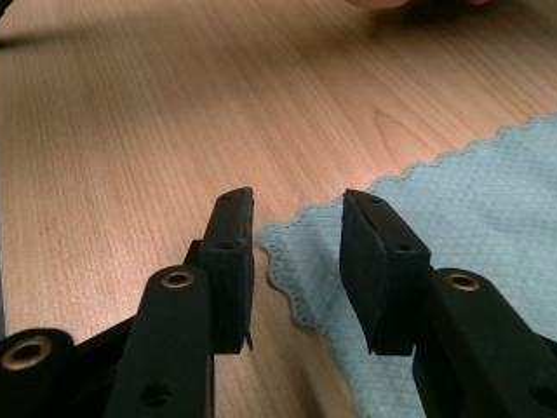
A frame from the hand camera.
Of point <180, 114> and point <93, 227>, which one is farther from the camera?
point <180, 114>
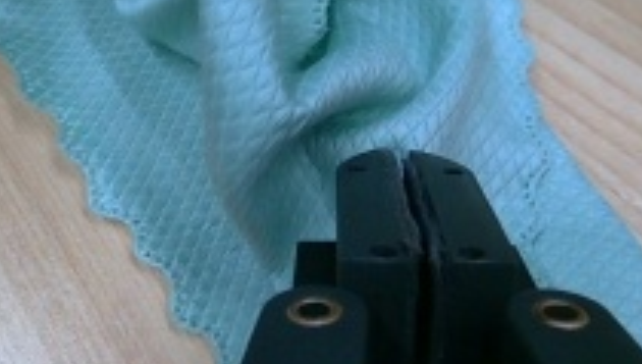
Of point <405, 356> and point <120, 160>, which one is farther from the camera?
point <120, 160>
